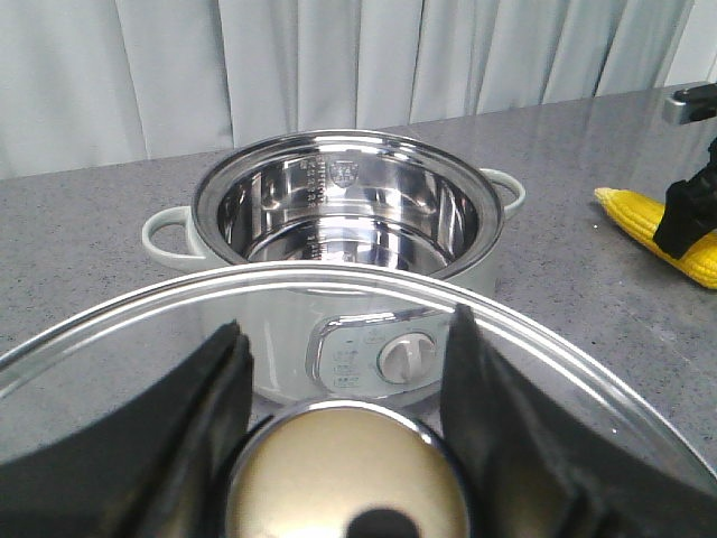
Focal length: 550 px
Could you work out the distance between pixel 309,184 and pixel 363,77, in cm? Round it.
about 34 centimetres
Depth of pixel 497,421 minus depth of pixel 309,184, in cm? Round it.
about -42 centimetres
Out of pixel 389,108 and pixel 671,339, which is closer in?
pixel 671,339
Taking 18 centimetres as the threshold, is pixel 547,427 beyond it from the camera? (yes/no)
no
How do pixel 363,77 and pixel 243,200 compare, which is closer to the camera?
pixel 243,200
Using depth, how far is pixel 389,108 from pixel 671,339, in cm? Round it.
about 52 centimetres
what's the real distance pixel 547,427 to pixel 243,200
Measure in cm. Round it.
about 41 centimetres
